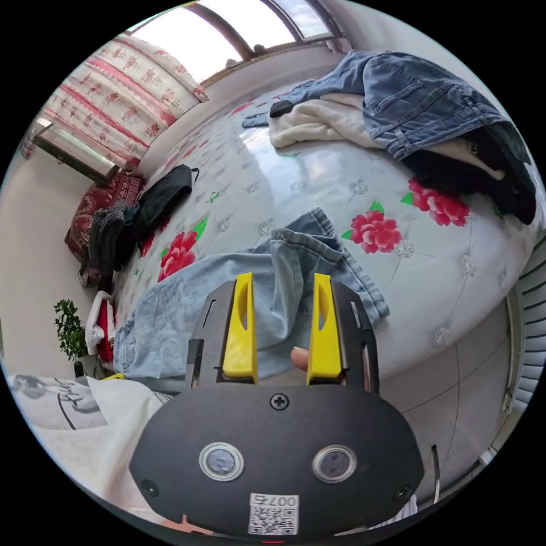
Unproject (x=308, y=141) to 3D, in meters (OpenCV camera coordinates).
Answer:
(0.139, -0.501, 0.451)

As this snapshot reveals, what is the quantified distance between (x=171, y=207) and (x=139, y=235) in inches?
13.19

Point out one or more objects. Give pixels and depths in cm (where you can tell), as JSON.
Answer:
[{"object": "jeans", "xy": [196, 284]}, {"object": "cream garment", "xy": [327, 123]}, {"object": "bed", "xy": [296, 170], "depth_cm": 43.0}]

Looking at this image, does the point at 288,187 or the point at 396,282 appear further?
the point at 288,187

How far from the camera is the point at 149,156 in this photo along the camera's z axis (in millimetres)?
1433

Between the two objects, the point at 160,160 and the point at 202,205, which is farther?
the point at 160,160

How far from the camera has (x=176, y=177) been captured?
2.473 ft

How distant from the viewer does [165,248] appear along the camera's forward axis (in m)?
0.655

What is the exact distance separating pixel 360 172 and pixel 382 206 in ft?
0.422

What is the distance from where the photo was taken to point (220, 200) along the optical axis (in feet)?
1.791

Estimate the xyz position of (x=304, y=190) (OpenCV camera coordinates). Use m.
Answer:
(0.092, -0.239, 0.393)

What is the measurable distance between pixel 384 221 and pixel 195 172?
40.34 inches

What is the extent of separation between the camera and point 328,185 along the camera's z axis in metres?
0.366

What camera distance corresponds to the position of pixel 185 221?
2.061 ft

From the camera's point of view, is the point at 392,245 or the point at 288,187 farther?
the point at 288,187

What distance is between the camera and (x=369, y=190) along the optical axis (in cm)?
31.3

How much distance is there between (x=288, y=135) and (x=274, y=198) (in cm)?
29.6

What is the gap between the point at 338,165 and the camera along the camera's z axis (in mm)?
371
